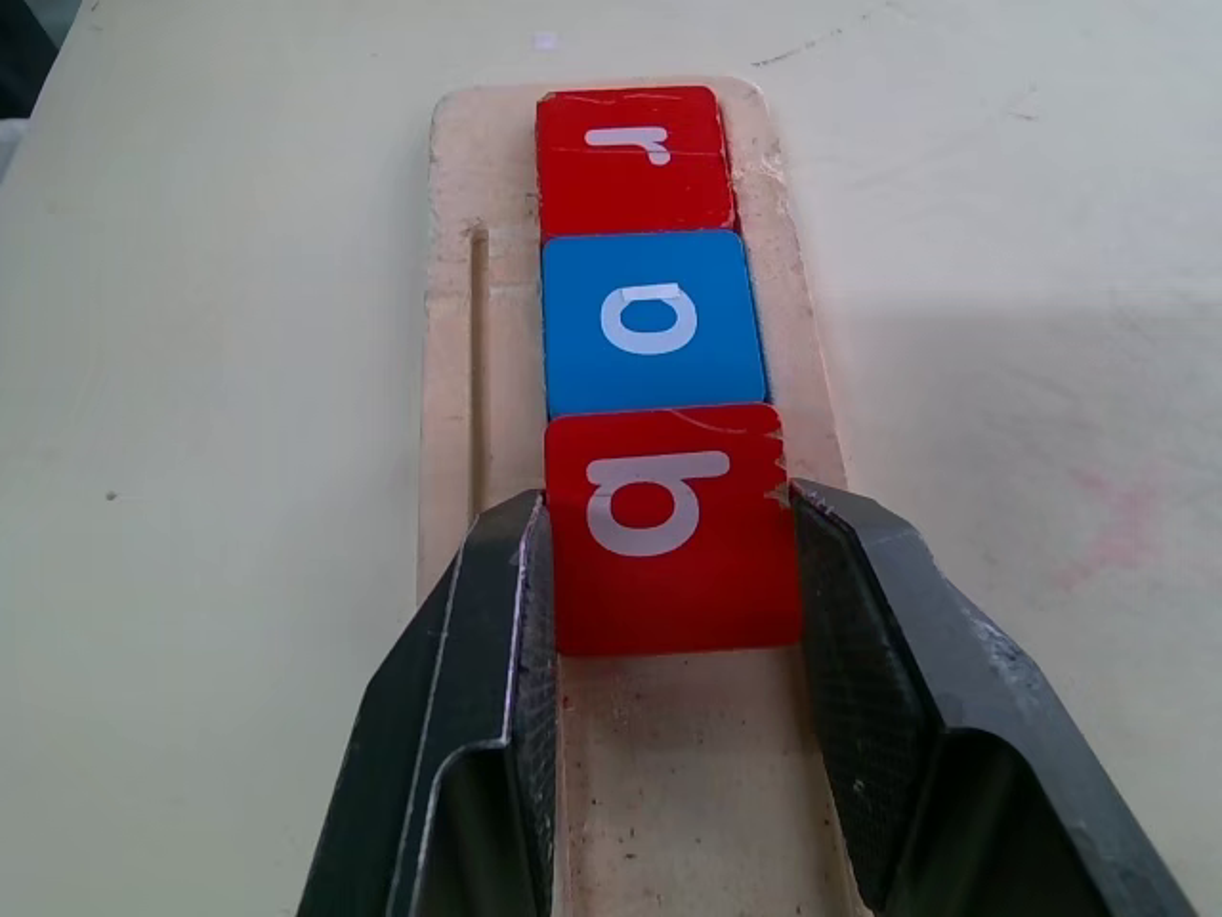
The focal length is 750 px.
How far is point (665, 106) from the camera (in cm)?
12.8
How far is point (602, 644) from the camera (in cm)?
8.8
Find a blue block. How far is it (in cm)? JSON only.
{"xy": [646, 314], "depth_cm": 11.1}
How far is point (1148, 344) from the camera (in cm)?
11.9
